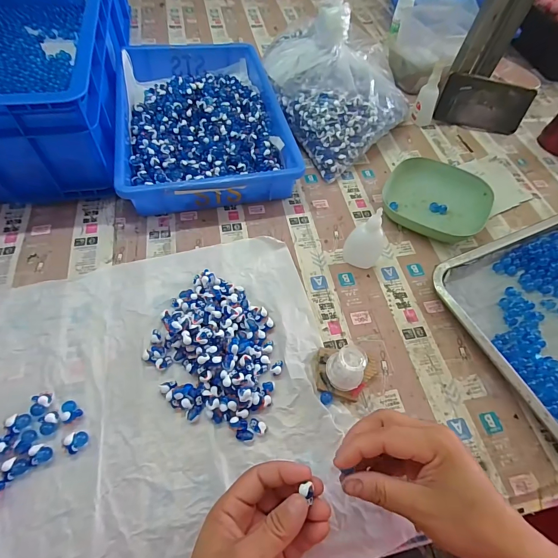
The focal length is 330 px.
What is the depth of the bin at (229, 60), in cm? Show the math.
Edges: (114, 162), (304, 162)
Physical span ≈ 31.0 cm
Apparent span = 304 - 114 = 190 px
Distance = focal length * physical span / apparent span = 330 * 31.0 / 190 = 53.8 cm
